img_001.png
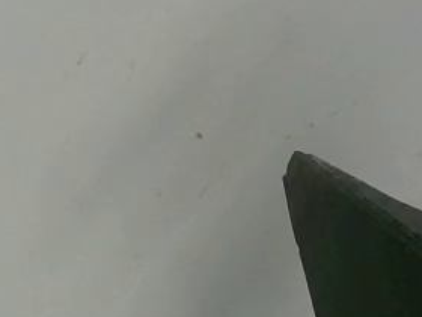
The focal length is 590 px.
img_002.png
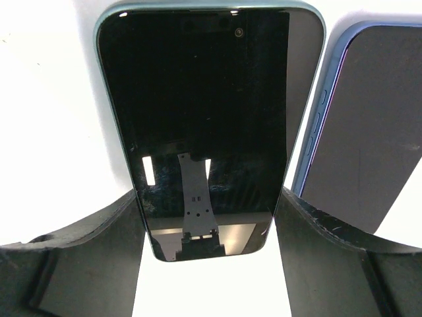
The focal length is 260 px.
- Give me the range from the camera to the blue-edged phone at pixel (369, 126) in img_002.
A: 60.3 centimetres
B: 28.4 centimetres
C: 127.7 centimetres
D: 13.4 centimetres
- D
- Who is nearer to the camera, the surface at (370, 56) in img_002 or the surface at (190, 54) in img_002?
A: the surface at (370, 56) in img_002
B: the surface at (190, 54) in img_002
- B
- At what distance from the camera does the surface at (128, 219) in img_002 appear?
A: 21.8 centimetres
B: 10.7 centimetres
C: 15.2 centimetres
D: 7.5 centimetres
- B
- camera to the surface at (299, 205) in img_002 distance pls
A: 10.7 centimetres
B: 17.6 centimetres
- A
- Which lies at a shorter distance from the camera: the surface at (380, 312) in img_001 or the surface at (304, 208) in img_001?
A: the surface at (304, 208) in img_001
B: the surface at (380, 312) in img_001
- B
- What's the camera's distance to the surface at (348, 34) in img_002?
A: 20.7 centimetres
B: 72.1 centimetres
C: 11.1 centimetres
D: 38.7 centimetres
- C
